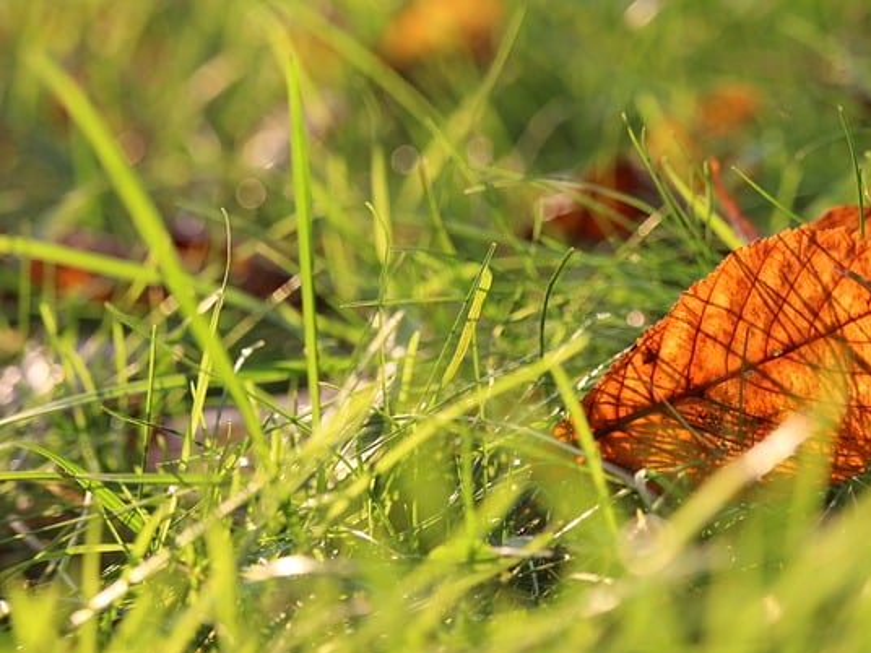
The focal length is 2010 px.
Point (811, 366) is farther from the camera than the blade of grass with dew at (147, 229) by 6 centimetres.
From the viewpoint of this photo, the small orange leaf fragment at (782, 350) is 37 centimetres away.
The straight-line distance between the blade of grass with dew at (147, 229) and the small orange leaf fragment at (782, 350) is 12 centimetres.
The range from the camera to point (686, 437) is 37 centimetres.
